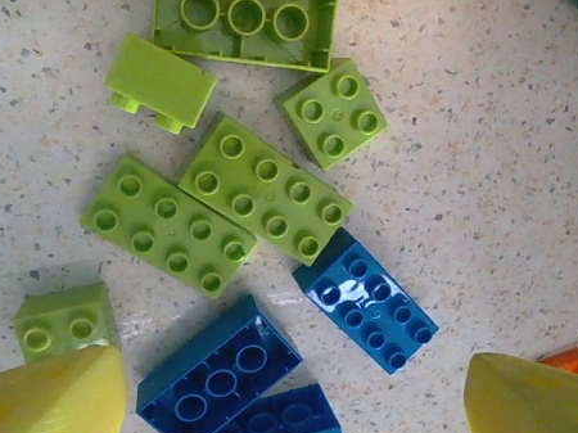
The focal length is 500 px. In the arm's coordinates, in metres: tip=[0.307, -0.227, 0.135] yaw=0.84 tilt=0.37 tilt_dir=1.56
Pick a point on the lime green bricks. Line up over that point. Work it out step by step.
Lime green bricks: at (263, 188)
Going straight down, the gripper lands at: (216, 217)
Gap right in the image ~ 0.018 m
Gap up in the image ~ 0.013 m
Image right, in the arm's axes = (cos(yaw), sin(yaw)) = (cos(0.84), sin(0.84)) = (0.667, 0.745)
Image up, in the arm's axes = (-sin(yaw), cos(yaw)) = (-0.745, 0.667)
Move = gap right * image right + gap up * image up = 0.018 * (0.667, 0.745) + 0.013 * (-0.745, 0.667) = (0.002, 0.022) m
Goal = tip + move = (0.307, -0.227) + (0.002, 0.022) = (0.309, -0.205) m
Length of the move = sqrt(0.002**2 + 0.022**2) = 0.022 m
Lined up before moving (within 0.02 m)? 0.022 >= 0.02, so no
